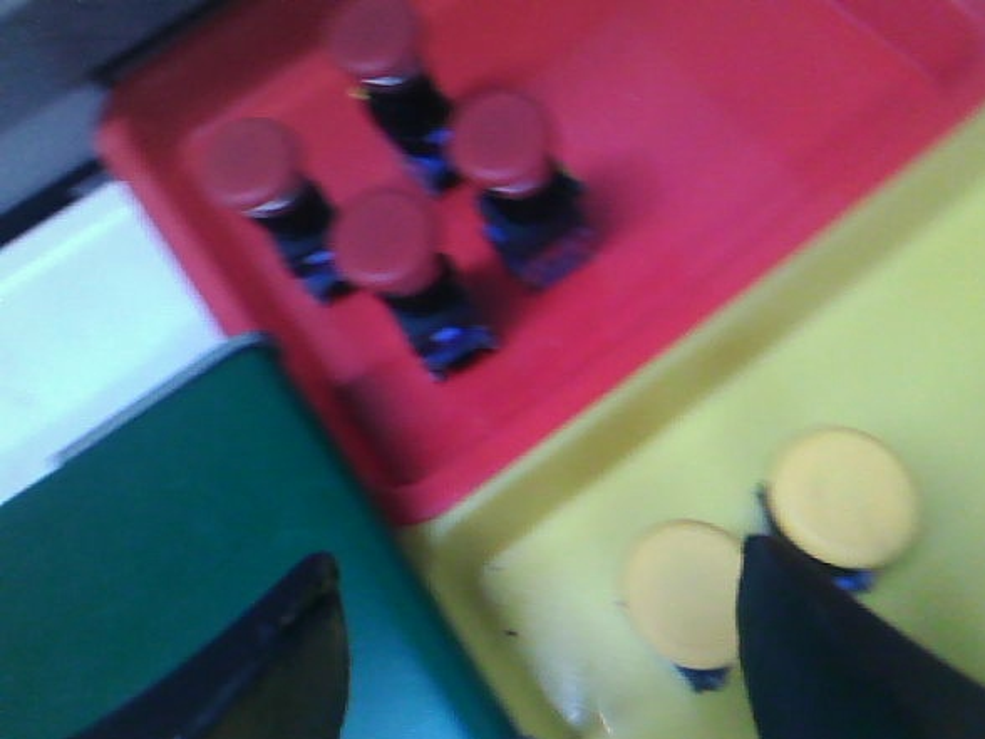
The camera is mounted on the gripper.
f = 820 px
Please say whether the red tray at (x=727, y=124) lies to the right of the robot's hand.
yes

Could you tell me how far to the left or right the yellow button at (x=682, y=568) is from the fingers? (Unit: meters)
0.039 meters to the right

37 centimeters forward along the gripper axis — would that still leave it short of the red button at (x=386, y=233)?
no

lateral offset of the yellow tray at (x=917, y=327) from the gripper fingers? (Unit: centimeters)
14.5 centimeters to the right

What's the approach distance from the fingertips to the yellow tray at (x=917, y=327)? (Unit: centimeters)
20.1 centimeters

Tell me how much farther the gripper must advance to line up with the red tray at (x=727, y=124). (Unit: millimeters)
274 millimeters

